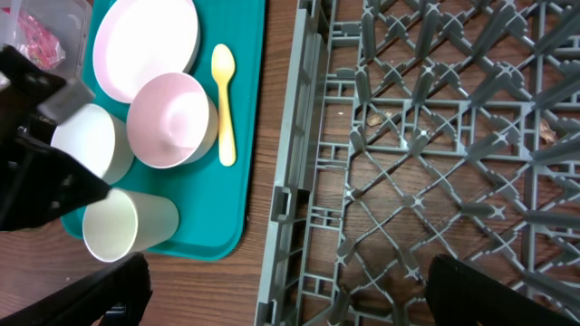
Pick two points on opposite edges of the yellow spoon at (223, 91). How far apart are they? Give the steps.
Physical size ≈ 15.8 cm
Endpoints: (223, 43), (224, 166)
Apparent size = √((224 − 223)² + (166 − 43)²) = 123 px
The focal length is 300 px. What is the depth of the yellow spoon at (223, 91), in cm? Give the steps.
Depth = focal length × physical size ÷ apparent size = 300 × 15.8 ÷ 123 = 38.5 cm
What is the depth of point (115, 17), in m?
0.45
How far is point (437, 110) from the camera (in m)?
0.30
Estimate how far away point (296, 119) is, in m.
0.26
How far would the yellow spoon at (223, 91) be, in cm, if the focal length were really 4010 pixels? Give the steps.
Depth = focal length × physical size ÷ apparent size = 4010 × 15.8 ÷ 123 = 515.1 cm
